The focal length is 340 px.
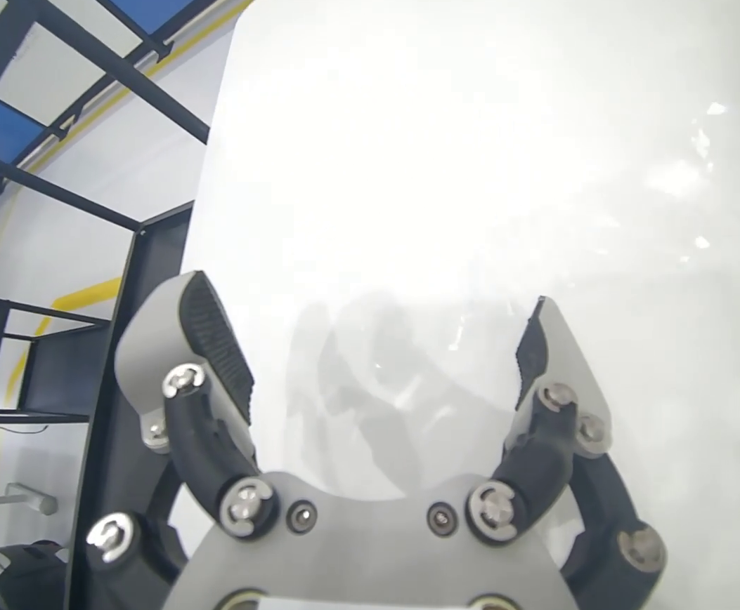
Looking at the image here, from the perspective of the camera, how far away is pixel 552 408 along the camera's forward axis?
3.11 inches

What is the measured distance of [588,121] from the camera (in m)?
0.137

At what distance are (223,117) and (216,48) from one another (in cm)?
200.8

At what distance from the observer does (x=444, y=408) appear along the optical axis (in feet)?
0.453

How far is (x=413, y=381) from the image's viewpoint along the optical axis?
14.7 centimetres

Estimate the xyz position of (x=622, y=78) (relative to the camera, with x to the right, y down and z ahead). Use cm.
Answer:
(11.1, -10.0, 13.4)

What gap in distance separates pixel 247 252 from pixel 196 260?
0.052 metres

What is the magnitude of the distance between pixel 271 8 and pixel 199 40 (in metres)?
2.198

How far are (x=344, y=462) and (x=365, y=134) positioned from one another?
7.03 inches

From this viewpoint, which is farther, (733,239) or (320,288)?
(320,288)

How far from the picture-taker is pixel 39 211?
6.976 ft

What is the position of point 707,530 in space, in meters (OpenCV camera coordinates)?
(0.100, 0.068, 0.092)

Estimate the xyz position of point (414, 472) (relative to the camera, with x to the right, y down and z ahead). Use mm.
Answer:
(18, 67, 137)

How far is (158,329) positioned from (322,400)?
3.82 inches

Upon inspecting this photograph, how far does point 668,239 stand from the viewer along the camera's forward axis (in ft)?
0.377

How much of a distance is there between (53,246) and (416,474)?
2578 mm

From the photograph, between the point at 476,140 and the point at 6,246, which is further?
the point at 6,246

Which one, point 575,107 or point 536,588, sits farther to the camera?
point 575,107

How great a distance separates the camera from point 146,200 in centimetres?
152.1

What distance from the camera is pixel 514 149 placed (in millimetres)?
150

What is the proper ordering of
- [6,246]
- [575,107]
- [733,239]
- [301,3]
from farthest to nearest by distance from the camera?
[6,246] > [301,3] > [575,107] > [733,239]

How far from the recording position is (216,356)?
0.091 m

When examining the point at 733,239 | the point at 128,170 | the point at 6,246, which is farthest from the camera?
the point at 6,246
